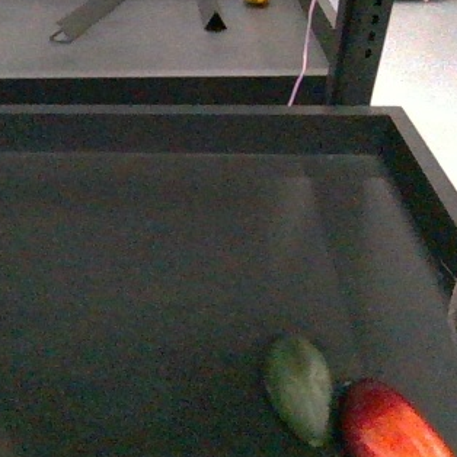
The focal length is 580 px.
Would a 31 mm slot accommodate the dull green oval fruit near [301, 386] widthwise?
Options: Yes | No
No

